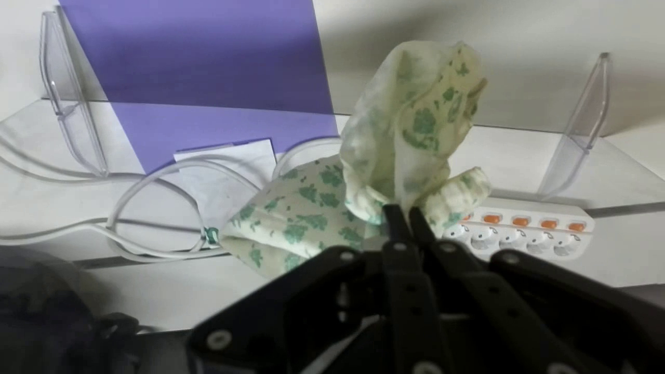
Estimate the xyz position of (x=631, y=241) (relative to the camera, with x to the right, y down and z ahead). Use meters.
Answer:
(0.465, 0.083, 0.597)

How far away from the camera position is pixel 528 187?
53.7 cm

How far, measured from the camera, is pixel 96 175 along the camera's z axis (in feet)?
1.617

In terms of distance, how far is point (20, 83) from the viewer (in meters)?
0.438

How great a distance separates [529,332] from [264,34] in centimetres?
41.2

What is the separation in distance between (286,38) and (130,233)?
1.167 feet

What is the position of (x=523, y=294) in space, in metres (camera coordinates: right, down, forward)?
(0.056, 0.031, 0.113)

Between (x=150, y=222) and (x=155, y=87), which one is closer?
(x=155, y=87)

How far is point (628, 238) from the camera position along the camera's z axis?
0.593 metres

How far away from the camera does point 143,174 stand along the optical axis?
50.1cm

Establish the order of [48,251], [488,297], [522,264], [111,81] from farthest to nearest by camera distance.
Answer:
[48,251]
[111,81]
[522,264]
[488,297]

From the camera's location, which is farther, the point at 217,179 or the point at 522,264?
the point at 217,179

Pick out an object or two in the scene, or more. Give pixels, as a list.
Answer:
- cloth (311, 208)

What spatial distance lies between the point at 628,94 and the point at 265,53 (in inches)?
17.59

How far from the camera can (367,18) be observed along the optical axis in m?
0.417

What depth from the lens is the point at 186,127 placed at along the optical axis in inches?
18.54

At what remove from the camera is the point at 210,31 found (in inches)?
16.41

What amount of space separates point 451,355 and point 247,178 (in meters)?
0.448
